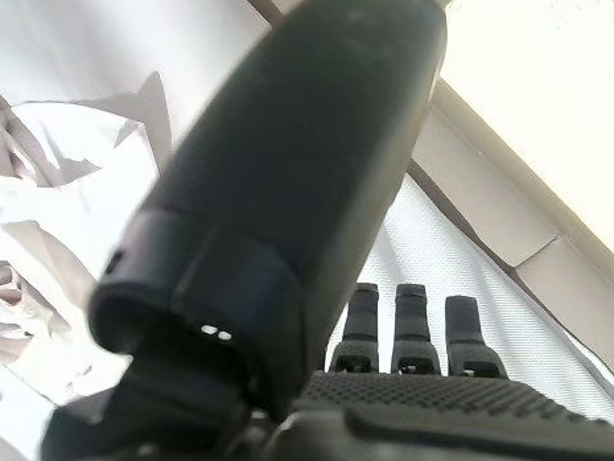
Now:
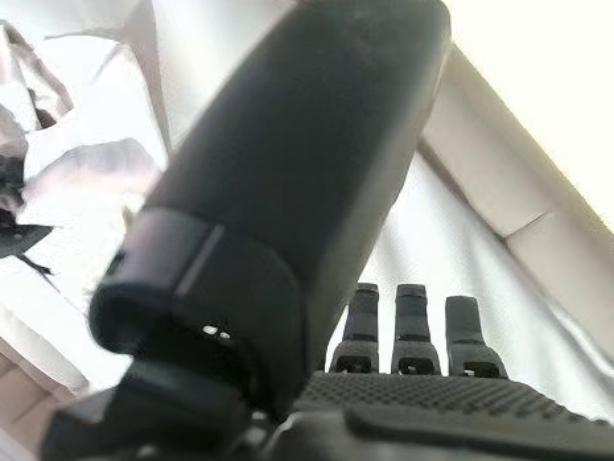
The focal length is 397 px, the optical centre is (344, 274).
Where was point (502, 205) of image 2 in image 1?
[508, 237]
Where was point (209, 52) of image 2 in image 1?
hidden
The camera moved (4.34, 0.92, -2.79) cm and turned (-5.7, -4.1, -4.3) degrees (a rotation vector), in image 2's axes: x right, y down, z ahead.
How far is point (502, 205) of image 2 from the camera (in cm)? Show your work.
Same point in image 1: (508, 237)
Lens distortion: small
Without the rotation = (508, 237) rotated by (5.7, 4.1, 4.3) degrees = (549, 209)
Parallax in x = 549 - 502 = 47 px
Pixels from centre = 549 - 344 = 205 px
Depth = (focal length · move right - pixels from centre · move ahead) / parallax = (397 · 4.34 - 205 · (-2.79)) / 47 = (1722.98 - (-571.95)) / 47 = 2294.93 / 47 = 48.8 cm
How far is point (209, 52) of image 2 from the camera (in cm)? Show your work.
Same point in image 1: hidden, so can't triangulate
Depth by eye ≈ 39.2 cm
